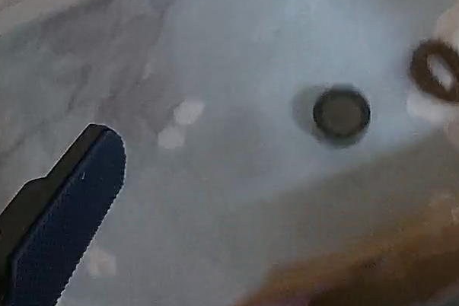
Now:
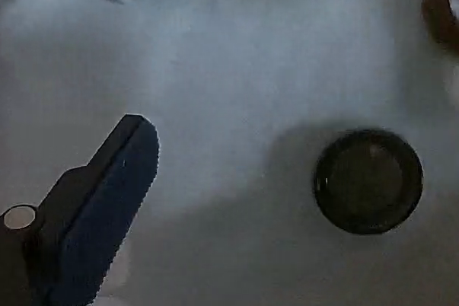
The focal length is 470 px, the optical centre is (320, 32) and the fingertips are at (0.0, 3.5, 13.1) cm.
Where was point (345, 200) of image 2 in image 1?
[327, 119]
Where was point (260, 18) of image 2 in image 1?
[328, 25]
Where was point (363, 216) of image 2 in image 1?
[332, 131]
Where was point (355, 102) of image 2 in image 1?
[356, 83]
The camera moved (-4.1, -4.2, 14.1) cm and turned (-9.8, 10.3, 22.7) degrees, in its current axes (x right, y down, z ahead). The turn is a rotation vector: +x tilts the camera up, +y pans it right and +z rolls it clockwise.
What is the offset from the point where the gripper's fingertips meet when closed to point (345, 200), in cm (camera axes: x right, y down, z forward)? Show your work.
Same point in image 1: (327, 119)
Lens distortion: small
Without the rotation = (327, 119) rotated by (9.8, -10.3, -22.7) degrees = (262, 47)
Disparity in y = 47 − 200 = -153 px
Pixels from centre = 47 − 32 = 15 px
Depth = (focal length × move down − pixels from centre × move ahead) ÷ disparity = (470 × (-4.2) − 15 × 14.1) ÷ (-153) = (-1974 − 211.5) ÷ (-153) = -2185.5 ÷ (-153) = 14.3 cm
Right of the camera ≈ 0.8 cm
Down from the camera ≈ 5.3 cm
Offset = (right, down, depth) − fingertips = (0.8, 5.3, 14.3) − (0.0, 3.5, 13.1) = (0.8, 1.8, 1.2) cm
Between the fingers? no
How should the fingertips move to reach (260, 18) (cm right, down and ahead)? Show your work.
Same point in image 1: (328, 25)
Lens distortion: small
Without the rotation = (328, 25) rotated by (9.8, -10.3, -22.7) degrees = (225, -41)
Disparity in y = -41 − 18 = -59 px
Pixels from centre = -41 − 32 = -73 px
Depth = (focal length × move down − pixels from centre × move ahead) ÷ disparity = (470 × (-4.2) − (-73) × 14.1) ÷ (-59) = (-1974 − (-1029.3)) ÷ (-59) = -944.7 ÷ (-59) = 16.0 cm
Right of the camera = (x − centre x) × depth ÷ focal length = (260 − 320) × 16.0 ÷ 470 = -2.0 cm
Down from the camera = (y − centre y) × depth ÷ focal length = (18 − 32) × 16.0 ÷ 470 = -0.5 cm
Offset = (right, down, depth) − fingertips = (-2.0, -0.5, 16.0) − (0.0, 3.5, 13.1) = (-2.0, -4.0, 2.9) cm
Between the fingers? no
